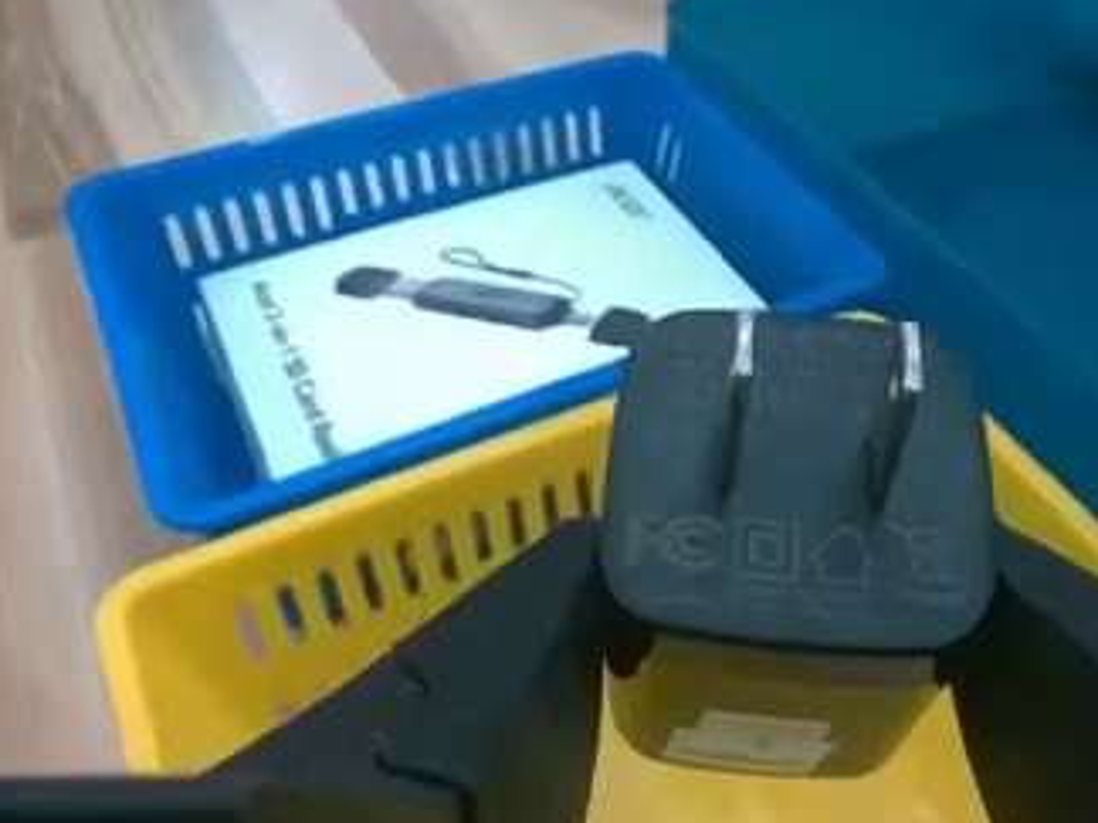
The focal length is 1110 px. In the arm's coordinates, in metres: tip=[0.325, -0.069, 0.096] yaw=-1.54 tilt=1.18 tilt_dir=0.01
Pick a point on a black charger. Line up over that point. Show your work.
Black charger: pixel (798, 465)
Going straight down, the gripper lands at: (778, 557)
Offset right in the picture ~ -0.001 m
Offset up in the picture ~ -0.004 m
Picture right, in the arm's axes = (cos(yaw), sin(yaw)) = (cos(-1.54), sin(-1.54)) = (0.031, -1.000)
Picture up, in the arm's axes = (-sin(yaw), cos(yaw)) = (1.000, 0.031)
Move = offset right * picture right + offset up * picture up = -0.001 * (0.031, -1.000) + (-0.004) * (1.000, 0.031) = (-0.004, 0.001) m
Goal = tip + move = (0.325, -0.069) + (-0.004, 0.001) = (0.321, -0.068) m
Distance to move = sqrt((-0.004)**2 + 0.001**2) = 0.004 m
Lined up before moving (within 0.02 m)? 0.004 < 0.02, so yes
